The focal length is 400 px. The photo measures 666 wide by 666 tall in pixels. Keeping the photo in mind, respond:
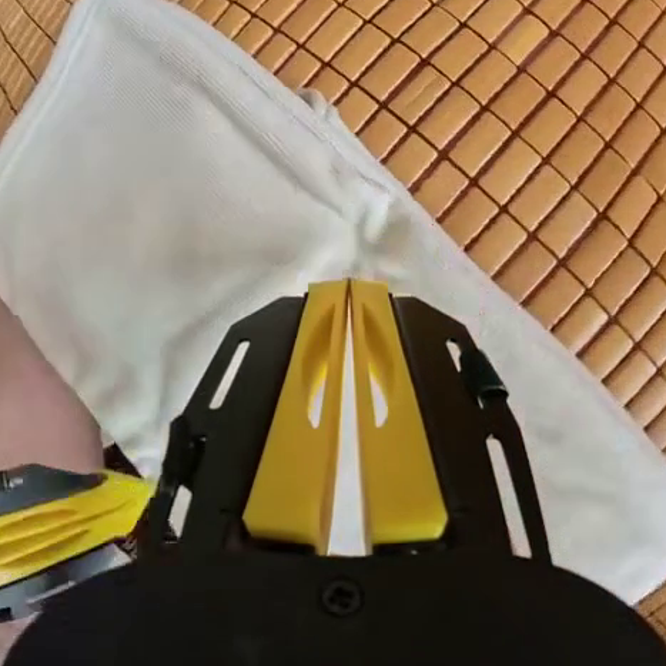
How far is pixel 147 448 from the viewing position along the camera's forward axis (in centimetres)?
24.6

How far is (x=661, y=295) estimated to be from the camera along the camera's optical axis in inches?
7.39

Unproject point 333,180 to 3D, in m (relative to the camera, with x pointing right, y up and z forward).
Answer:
(0.000, 0.068, 0.169)

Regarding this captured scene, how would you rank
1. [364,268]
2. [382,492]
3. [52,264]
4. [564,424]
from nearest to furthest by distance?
[382,492]
[564,424]
[364,268]
[52,264]

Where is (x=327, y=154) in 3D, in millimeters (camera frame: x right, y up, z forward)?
(-3, 79, 165)

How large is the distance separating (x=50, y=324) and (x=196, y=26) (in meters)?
0.215

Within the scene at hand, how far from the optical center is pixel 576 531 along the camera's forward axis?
0.504 ft

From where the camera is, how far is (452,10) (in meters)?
0.186

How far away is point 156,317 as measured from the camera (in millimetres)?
209

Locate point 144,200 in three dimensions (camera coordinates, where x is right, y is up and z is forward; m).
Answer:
(-0.101, 0.068, 0.190)

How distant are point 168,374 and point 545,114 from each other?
26.7cm

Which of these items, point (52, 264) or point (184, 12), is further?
point (52, 264)

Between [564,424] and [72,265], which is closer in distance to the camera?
[564,424]

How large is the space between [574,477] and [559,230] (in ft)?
0.434

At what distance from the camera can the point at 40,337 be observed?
0.826 feet

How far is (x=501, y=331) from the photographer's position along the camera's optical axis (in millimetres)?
155

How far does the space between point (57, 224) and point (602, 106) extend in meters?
0.344

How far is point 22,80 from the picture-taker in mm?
274

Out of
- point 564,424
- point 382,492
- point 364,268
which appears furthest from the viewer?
point 364,268

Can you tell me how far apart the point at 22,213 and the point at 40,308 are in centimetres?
6.8

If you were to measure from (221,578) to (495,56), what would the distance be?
0.265 meters

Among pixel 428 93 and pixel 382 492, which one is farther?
pixel 428 93

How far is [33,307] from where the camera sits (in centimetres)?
24.1
